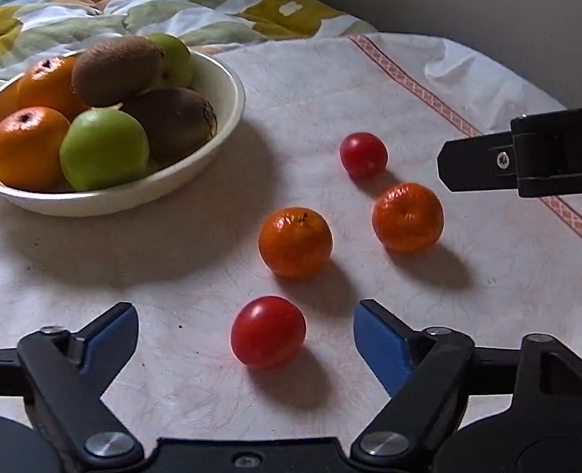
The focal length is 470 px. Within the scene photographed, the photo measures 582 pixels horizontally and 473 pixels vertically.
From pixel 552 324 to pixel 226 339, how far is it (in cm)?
18.1

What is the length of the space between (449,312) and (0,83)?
0.83m

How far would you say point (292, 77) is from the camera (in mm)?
399

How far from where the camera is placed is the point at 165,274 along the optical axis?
0.24 metres

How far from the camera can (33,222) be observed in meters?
0.26

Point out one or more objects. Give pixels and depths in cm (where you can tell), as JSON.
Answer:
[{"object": "cream bowl", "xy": [226, 120]}, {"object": "cloth", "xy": [380, 96], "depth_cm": 38.5}]

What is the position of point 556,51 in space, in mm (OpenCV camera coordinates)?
(507, -332, 720)

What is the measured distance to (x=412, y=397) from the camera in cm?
7.9

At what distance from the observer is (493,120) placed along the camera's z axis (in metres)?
0.36

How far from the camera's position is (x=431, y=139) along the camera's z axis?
13.66 inches

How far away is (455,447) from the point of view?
6.2 cm

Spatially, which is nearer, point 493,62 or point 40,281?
point 40,281

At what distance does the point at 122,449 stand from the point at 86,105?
0.878 ft

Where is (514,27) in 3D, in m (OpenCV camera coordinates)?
(0.455, -0.400, 0.779)

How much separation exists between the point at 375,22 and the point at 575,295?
3.483ft

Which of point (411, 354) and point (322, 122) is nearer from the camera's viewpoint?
point (411, 354)

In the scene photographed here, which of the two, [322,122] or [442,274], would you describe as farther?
[322,122]

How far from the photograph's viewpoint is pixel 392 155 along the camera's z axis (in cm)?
32.7
